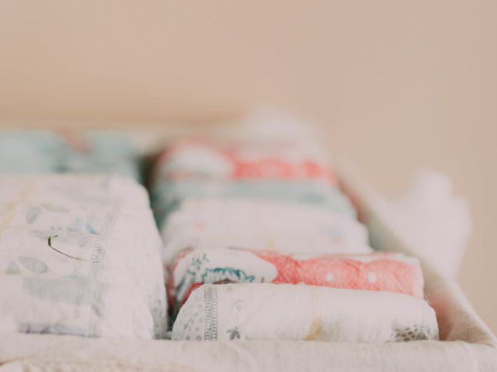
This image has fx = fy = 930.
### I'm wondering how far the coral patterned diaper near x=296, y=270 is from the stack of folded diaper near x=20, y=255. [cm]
19.9

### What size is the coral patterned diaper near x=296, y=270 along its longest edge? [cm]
18.1

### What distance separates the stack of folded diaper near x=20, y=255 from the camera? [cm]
63.9

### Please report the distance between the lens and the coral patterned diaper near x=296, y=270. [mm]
673

